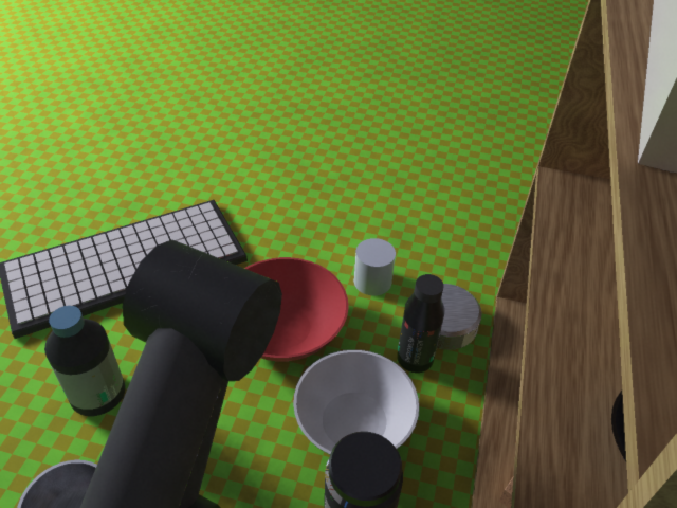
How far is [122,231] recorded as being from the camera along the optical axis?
35.16 inches

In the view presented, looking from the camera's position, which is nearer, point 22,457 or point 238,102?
point 22,457

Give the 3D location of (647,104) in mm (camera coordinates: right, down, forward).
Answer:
(175, -85, 364)

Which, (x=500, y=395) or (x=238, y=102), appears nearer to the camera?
(x=500, y=395)

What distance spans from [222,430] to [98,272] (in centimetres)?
28.4

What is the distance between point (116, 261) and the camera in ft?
2.81

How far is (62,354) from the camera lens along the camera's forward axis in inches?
25.22

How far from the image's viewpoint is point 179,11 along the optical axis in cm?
140.7

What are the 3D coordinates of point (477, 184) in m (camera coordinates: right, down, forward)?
(0.220, -0.109, 1.016)

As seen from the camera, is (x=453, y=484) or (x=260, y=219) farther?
(x=260, y=219)

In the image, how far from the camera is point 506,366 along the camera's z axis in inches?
29.97

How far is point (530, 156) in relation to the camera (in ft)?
3.52

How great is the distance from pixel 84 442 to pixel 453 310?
0.45m

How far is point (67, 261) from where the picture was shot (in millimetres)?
853

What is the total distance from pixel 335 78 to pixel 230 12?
0.35 m

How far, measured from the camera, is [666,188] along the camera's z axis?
326 mm

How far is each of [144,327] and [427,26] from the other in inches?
44.53
